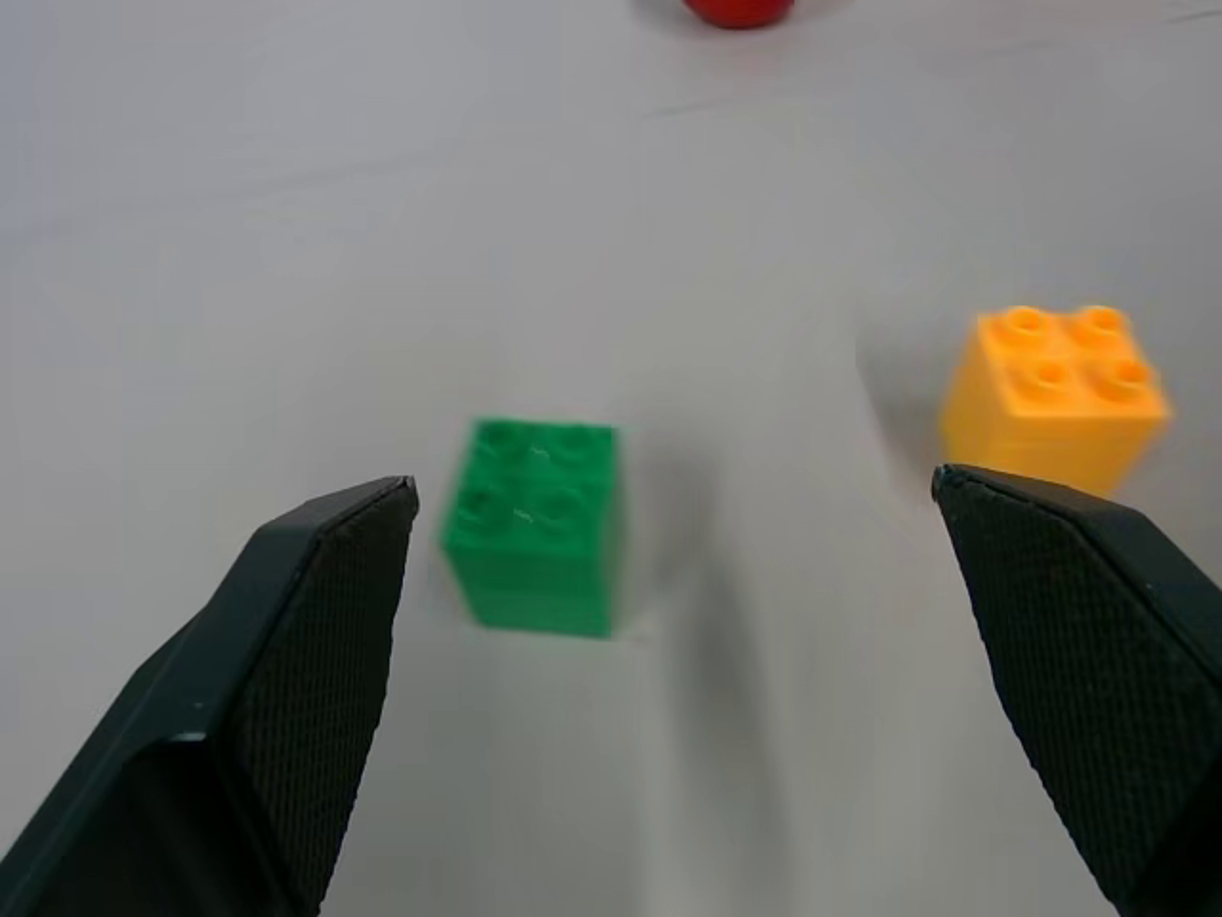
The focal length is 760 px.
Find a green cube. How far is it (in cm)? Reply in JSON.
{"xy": [533, 524], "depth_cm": 14.4}
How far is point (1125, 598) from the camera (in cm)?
6.5
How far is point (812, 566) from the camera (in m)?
0.169
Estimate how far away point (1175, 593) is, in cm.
6.3
